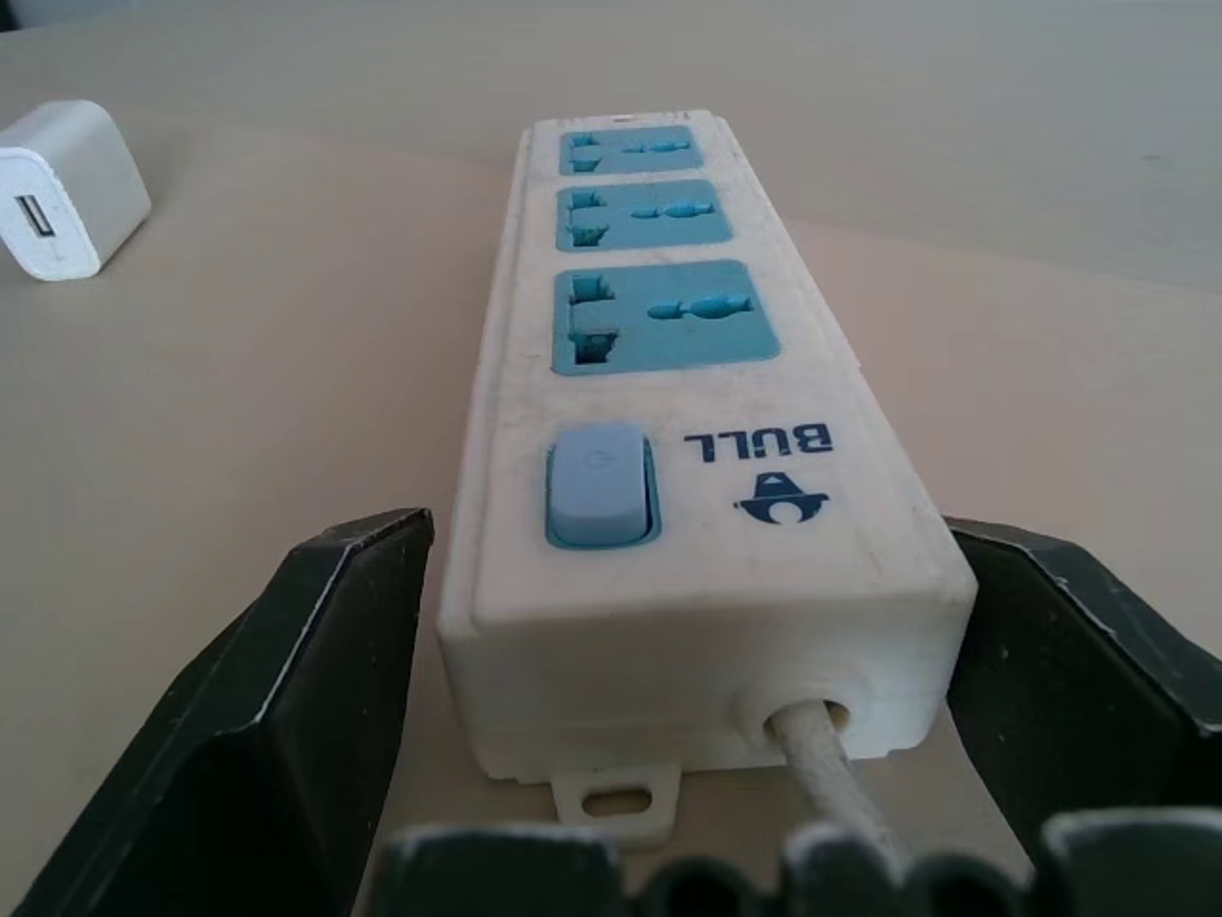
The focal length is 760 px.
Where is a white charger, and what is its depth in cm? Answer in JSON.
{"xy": [67, 188], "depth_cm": 20.0}
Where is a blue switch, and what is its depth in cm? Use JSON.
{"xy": [594, 488], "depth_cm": 8.1}
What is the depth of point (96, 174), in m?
0.213
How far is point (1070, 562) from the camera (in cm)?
7.4
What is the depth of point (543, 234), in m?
0.136
